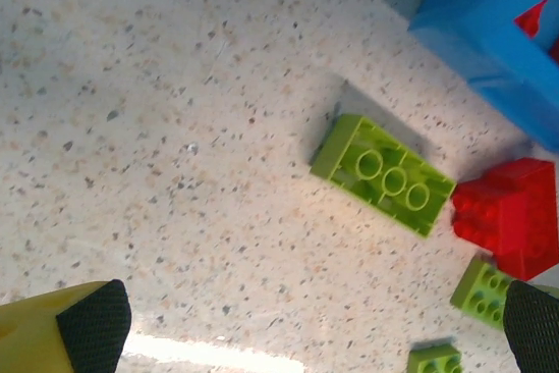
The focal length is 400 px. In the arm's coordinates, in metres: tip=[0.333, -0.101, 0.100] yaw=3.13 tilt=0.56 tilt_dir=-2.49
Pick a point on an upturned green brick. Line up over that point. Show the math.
Upturned green brick: pixel (383, 174)
Where the gripper would land: (228, 211)
Offset right in the image ≈ 0.065 m
Offset up in the image ≈ 0.015 m
Image right, in the arm's axes = (cos(yaw), sin(yaw)) = (cos(3.13), sin(3.13)) = (-1.000, 0.012)
Image up, in the arm's axes = (-sin(yaw), cos(yaw)) = (-0.012, -1.000)
Move = offset right · image right + offset up · image up = 0.065 · (-1.000, 0.012) + 0.015 · (-0.012, -1.000) = (-0.065, -0.014) m
Target = tip + move = (0.333, -0.101) + (-0.065, -0.014) = (0.268, -0.115) m
Length of the move = √((-0.065)² + (-0.014)²) = 0.066 m
Lined up to begin with (within 0.02 m)? 0.066 ≥ 0.02, so no
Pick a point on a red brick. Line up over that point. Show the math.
Red brick: pixel (507, 217)
Where the gripper would land: (228, 211)
Offset right in the image ≈ 0.134 m
Offset up in the image ≈ -0.010 m
Image right, in the arm's axes = (cos(yaw), sin(yaw)) = (cos(3.13), sin(3.13)) = (-1.000, 0.012)
Image up, in the arm's axes = (-sin(yaw), cos(yaw)) = (-0.012, -1.000)
Move = offset right · image right + offset up · image up = 0.134 · (-1.000, 0.012) + (-0.010) · (-0.012, -1.000) = (-0.134, 0.012) m
Target = tip + move = (0.333, -0.101) + (-0.134, 0.012) = (0.199, -0.089) m
Length of the move = √((-0.134)² + 0.012²) = 0.135 m
Lined up to begin with (within 0.02 m)? 0.135 ≥ 0.02, so no
